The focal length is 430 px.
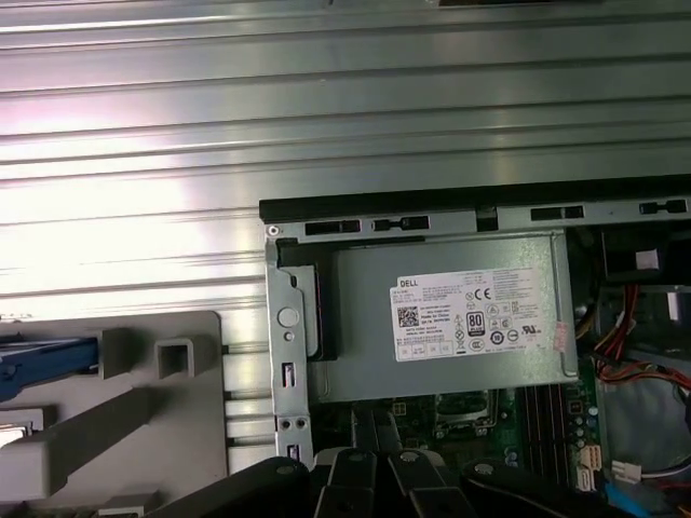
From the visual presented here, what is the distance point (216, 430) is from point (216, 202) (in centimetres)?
19.5

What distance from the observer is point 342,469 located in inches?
4.15

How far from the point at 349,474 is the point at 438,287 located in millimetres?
128

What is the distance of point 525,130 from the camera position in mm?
382

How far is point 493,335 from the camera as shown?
21.6cm

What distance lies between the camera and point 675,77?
0.387m

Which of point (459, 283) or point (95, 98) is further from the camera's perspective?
point (95, 98)

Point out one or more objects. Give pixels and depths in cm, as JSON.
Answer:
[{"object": "blue side rail", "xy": [50, 355], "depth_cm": 27.3}, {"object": "grey plastic holder", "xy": [139, 416], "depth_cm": 33.9}, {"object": "grey power supply", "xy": [454, 325], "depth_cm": 21.5}]

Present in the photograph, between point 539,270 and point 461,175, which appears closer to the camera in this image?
point 539,270

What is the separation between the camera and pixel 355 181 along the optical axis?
37.6 cm

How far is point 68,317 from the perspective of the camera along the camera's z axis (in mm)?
366

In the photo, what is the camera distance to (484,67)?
38.4 cm

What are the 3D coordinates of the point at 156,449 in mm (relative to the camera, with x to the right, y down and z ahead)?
(-159, 155, 355)

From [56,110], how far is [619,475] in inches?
22.85

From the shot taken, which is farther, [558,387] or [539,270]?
[558,387]

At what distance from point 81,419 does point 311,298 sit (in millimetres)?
182

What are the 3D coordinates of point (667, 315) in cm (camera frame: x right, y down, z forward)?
(27.7, 4.4, 36.4)

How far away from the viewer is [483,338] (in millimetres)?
215
